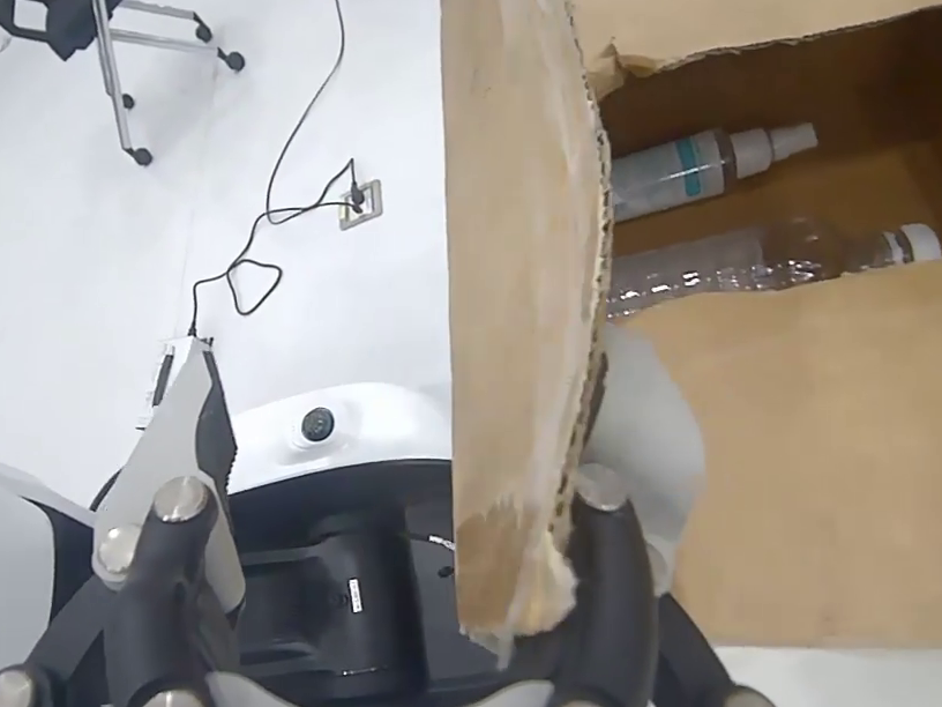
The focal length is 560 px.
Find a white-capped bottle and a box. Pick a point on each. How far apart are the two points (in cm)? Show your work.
White-capped bottle: pixel (696, 166), depth ~ 30.7 cm
Box: pixel (927, 446), depth ~ 13.3 cm
Gap in the image plane ~ 13.6 cm
Depth gap = 30.7 - 13.3 = 17.4 cm
Distance = sqrt(gap in the image plane**2 + depth gap**2) = sqrt(13.6**2 + 17.4**2) = 22.1 cm
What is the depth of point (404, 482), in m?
0.725
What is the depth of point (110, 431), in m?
1.526
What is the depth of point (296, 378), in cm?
128.9
